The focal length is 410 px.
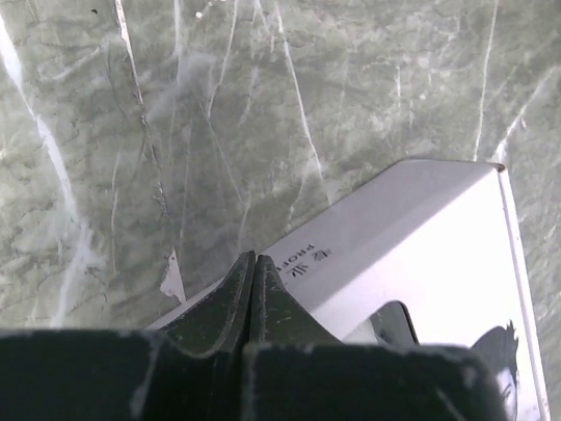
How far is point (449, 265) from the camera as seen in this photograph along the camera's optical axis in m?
0.172

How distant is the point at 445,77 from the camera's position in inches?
9.49

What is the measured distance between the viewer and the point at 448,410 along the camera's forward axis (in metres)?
0.031

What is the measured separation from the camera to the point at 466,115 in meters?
0.256

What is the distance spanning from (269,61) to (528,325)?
184 millimetres

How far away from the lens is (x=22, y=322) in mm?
150

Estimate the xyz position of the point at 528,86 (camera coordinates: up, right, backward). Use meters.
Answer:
(0.086, 0.172, -0.283)

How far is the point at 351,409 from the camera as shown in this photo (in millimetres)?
31

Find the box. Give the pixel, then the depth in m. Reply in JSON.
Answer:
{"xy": [421, 234], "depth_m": 0.162}

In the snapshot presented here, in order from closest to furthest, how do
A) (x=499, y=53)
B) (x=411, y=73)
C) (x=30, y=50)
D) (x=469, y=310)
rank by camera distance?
(x=30, y=50), (x=469, y=310), (x=411, y=73), (x=499, y=53)

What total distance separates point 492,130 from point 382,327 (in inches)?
6.87

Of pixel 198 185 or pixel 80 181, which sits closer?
pixel 80 181

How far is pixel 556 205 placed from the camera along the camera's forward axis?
32.8cm

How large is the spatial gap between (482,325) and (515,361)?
4.0 centimetres

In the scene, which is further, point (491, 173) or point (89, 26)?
point (491, 173)

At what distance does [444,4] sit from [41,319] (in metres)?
0.256

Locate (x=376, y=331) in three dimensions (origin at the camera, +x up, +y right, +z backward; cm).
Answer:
(-5.1, 4.1, -17.1)

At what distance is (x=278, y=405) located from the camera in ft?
0.100
